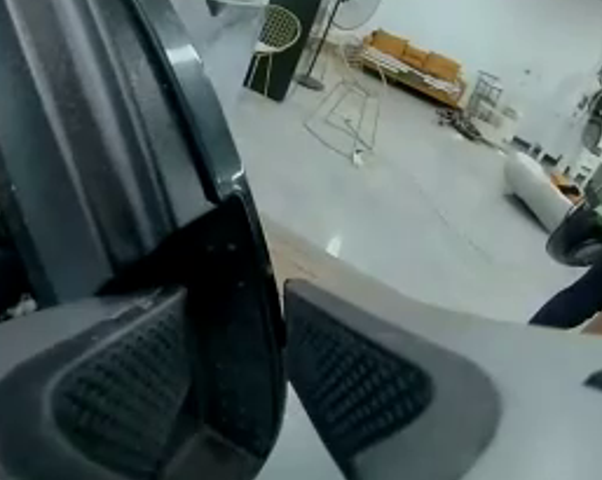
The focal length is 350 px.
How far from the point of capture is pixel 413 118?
4.11 metres

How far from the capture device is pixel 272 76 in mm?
2563

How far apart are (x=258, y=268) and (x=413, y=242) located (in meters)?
2.00

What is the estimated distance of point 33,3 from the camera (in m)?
0.06

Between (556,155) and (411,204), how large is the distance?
4531 mm

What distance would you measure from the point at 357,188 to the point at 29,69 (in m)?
2.19

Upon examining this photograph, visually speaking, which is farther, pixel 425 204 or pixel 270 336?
pixel 425 204

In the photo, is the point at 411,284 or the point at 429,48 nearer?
the point at 411,284

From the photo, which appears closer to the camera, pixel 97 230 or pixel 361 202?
pixel 97 230

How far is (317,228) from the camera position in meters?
1.73

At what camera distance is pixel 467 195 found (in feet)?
9.56

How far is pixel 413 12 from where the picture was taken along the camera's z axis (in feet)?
14.81

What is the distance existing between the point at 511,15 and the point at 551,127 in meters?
1.86

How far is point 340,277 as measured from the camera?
1.35 m

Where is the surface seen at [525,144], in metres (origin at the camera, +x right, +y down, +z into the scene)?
(3.634, -1.279, 5.241)

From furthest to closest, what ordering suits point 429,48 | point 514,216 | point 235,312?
point 429,48, point 514,216, point 235,312

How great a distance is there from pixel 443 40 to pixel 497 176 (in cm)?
244.2

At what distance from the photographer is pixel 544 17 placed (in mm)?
4167

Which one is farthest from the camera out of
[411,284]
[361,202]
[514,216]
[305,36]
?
[514,216]

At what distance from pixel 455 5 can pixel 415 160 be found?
3.24 metres

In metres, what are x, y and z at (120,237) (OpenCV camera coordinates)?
(-0.050, 0.002, 0.093)

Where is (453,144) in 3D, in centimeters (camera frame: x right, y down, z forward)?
(179.1, -101.2, 395.8)

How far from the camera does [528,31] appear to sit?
4.35 metres
